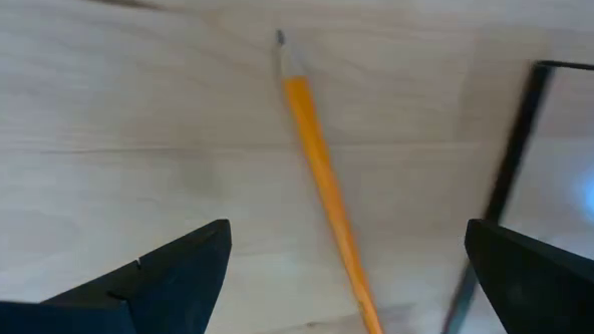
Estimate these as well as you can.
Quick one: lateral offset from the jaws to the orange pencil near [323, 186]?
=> 0.7 cm left
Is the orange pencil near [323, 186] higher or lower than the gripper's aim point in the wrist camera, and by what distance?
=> 0.7 cm up
